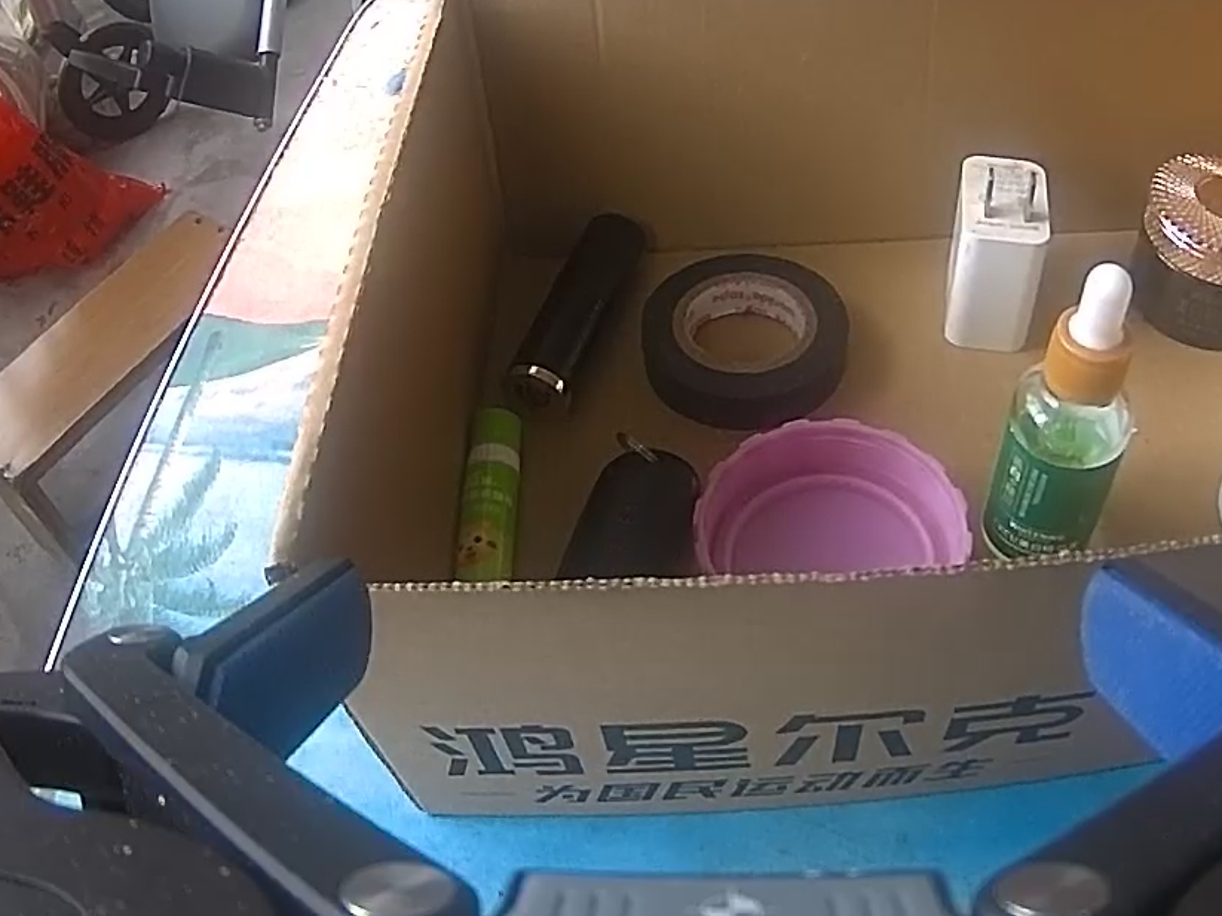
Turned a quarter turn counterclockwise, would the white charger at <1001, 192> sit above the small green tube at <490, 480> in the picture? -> yes
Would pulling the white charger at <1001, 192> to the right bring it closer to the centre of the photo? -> no
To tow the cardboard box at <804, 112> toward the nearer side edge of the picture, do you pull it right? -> yes
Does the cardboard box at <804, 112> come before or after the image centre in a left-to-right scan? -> after
